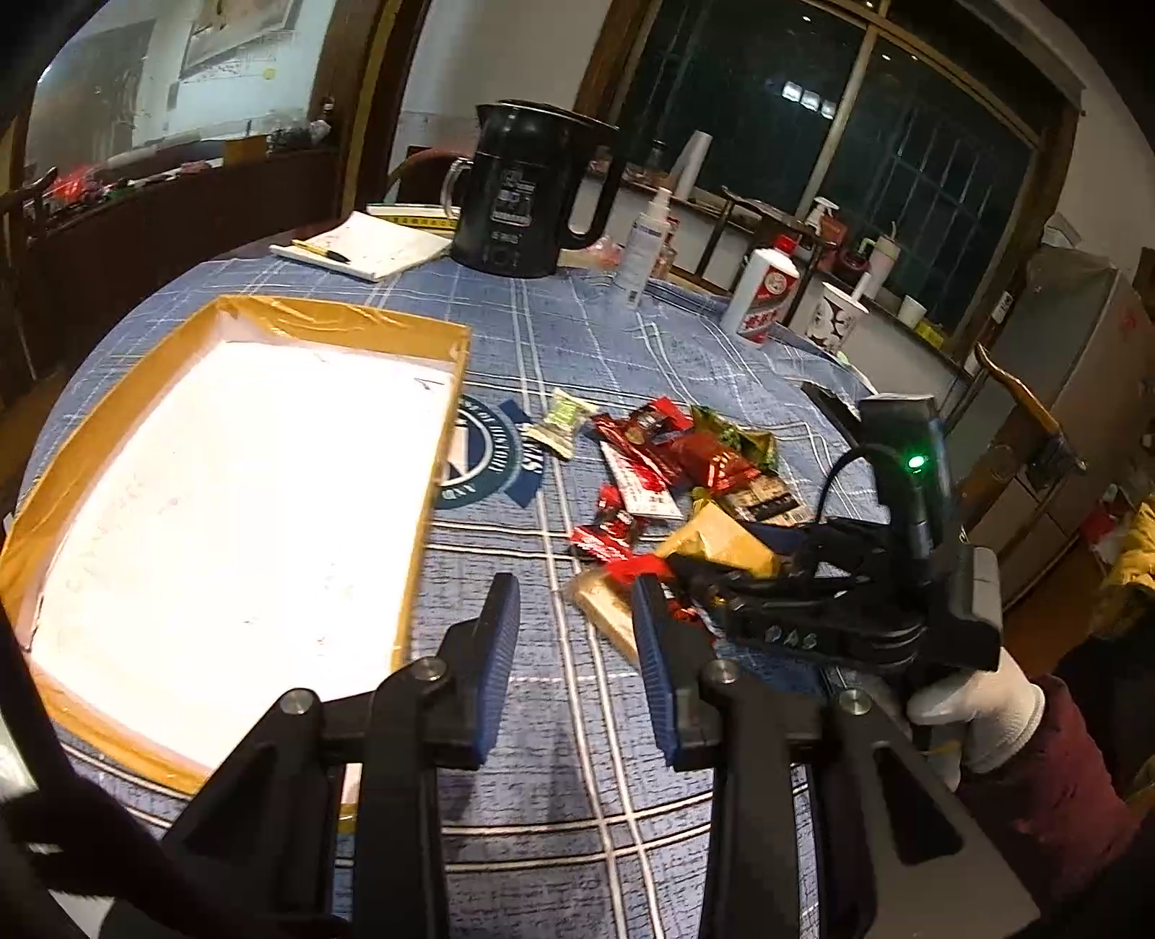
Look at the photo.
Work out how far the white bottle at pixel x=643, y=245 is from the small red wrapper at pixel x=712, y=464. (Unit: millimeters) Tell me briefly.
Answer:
roughly 346 mm
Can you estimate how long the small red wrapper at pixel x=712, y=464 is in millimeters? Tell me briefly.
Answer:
Around 58 mm, longest side.
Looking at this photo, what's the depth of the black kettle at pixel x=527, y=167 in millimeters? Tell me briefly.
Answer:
Roughly 437 mm from the viewpoint.
